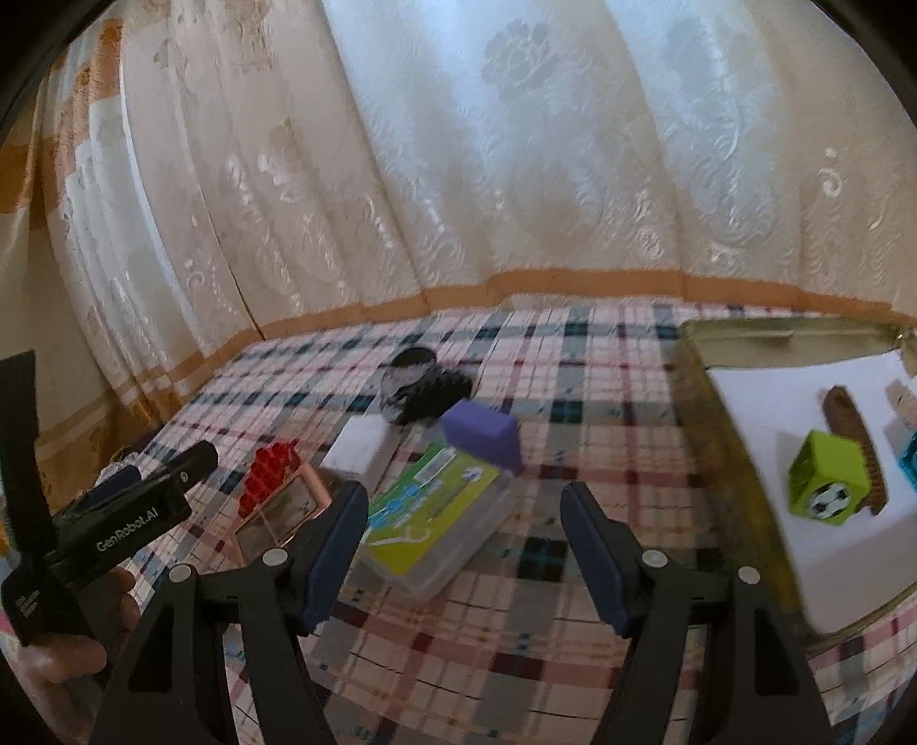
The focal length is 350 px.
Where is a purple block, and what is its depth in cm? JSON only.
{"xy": [479, 430], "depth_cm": 17.5}
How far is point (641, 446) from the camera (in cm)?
18.5
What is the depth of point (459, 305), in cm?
38.5
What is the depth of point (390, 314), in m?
0.42
